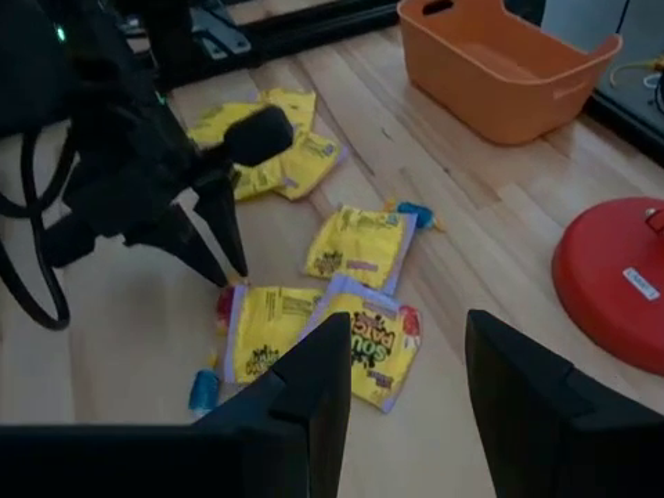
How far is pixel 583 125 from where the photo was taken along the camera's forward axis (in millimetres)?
450

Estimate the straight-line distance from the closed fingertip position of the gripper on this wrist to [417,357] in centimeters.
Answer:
21.4

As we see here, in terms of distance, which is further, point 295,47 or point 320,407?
point 295,47

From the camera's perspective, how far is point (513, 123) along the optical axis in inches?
16.14

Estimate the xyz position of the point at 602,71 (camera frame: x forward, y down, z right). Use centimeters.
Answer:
(40.1, -16.5, 25.1)

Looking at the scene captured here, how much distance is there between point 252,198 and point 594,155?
12.99 inches

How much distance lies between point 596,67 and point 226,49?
0.41 metres

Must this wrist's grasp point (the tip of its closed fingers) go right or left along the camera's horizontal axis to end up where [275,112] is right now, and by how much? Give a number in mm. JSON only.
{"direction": "left", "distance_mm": 52}

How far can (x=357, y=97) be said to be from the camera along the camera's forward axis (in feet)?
1.68

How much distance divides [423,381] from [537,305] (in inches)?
4.18

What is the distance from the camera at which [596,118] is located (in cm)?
45.1

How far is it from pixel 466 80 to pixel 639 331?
26.4 centimetres

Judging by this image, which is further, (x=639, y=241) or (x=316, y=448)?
(x=639, y=241)

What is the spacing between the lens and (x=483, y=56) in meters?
0.53

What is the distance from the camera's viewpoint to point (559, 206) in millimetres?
384

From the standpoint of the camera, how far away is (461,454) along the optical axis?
268 mm

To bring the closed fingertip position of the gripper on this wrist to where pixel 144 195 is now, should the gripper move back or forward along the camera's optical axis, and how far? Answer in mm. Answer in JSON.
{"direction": "forward", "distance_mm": 146}

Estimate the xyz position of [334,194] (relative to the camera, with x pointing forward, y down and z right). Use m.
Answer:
(0.417, -0.050, 0.003)

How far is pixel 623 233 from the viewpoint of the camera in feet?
1.07

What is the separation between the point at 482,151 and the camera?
1.434 ft

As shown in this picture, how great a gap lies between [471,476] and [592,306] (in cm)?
14.0

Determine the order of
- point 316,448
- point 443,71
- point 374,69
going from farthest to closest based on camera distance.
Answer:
point 374,69 → point 443,71 → point 316,448

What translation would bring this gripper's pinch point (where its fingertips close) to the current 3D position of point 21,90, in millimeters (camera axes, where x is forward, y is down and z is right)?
(98, -90, -154)

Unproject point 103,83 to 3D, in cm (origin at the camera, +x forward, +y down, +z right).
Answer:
(26.1, -9.4, -13.0)

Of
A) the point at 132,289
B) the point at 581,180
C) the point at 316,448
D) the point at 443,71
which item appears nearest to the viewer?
the point at 316,448

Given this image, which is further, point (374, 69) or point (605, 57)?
point (374, 69)

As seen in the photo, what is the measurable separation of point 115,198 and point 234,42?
38.4 centimetres
